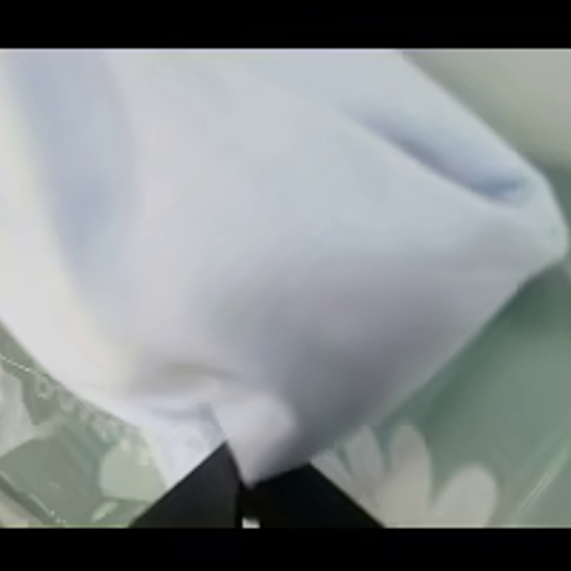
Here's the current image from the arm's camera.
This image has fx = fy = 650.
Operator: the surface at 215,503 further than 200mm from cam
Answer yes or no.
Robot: no
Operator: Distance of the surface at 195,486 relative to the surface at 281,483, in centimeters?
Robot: 2.1cm
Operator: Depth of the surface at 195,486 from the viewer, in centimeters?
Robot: 14.5cm
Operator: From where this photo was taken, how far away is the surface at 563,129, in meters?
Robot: 0.128m
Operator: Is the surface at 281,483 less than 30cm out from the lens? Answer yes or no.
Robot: yes
